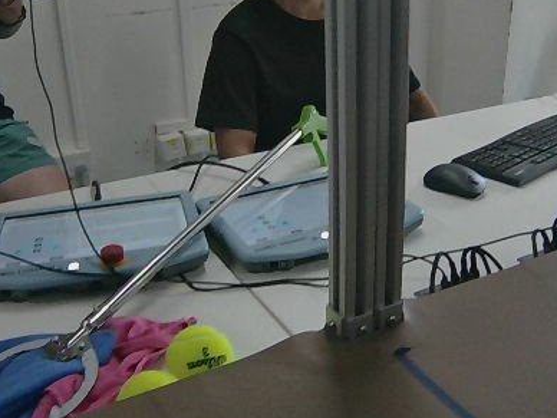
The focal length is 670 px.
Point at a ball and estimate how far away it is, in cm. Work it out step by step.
Position in the image: (198, 349)
Edges: (165, 359), (227, 339)
Span in pixels = √((227 − 165)² + (359 − 339)²) = 65 px
Real span ≈ 6.3 cm
Depth = focal length × real span ÷ span in pixels = 670 × 6.3 ÷ 65 = 64.9 cm
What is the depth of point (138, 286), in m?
0.808
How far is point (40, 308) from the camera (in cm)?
82.8
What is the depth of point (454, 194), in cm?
112.5
